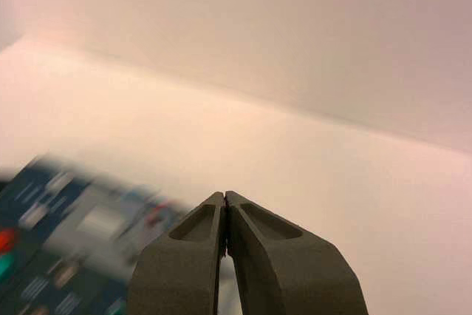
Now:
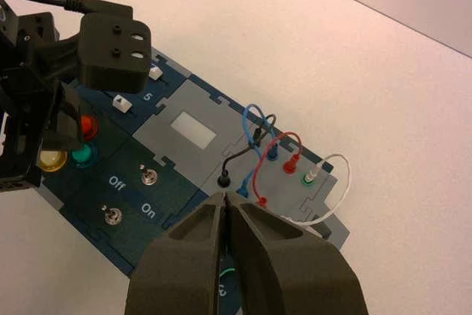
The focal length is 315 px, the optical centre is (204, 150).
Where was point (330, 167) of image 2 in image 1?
hidden
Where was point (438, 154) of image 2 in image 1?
[311, 196]
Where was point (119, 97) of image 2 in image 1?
[29, 213]
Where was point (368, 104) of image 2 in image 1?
[250, 171]
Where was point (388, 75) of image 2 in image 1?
[260, 145]
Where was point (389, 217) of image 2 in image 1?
hidden
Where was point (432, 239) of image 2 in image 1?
hidden
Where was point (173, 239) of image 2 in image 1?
on the gripper
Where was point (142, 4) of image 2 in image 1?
[51, 131]
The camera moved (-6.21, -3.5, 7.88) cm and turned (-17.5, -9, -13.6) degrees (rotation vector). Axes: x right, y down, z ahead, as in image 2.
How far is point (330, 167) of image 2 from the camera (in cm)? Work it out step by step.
In image 1: hidden, so can't triangulate
Estimated depth: about 33.3 cm
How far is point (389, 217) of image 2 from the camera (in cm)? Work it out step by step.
In image 1: hidden, so can't triangulate
Estimated depth: about 39.5 cm
